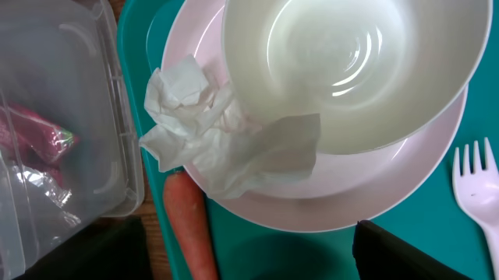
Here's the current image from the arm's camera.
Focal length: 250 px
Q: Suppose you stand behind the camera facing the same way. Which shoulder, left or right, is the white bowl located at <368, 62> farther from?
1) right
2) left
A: 2) left
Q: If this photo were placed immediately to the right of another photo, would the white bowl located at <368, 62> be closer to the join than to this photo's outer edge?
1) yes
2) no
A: 2) no
